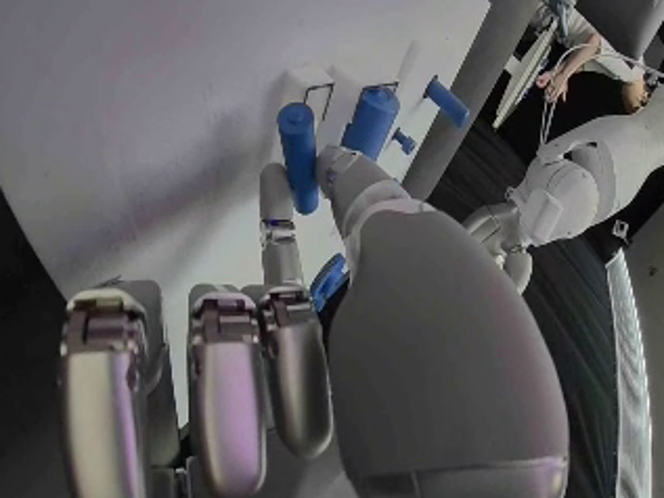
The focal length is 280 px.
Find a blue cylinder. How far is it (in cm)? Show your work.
Location: (378, 109)
Edges: (355, 112), (390, 127)
Span in the image = √((390 − 355)² + (127 − 112)²) = 38 px
Actual span ≈ 2.1 cm
Depth = focal length × actual span ÷ span in the image = 280 × 2.1 ÷ 38 = 15.5 cm
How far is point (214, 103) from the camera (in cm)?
9.9
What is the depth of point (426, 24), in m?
0.174
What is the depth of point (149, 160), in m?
0.090
